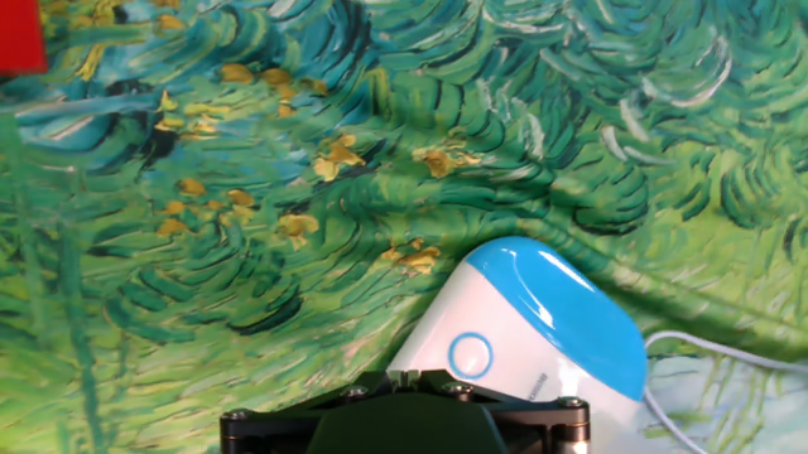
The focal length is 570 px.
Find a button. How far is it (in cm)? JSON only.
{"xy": [470, 348], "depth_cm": 32.5}
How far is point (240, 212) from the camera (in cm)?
30.6
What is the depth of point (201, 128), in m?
0.302
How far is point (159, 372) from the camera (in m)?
0.295
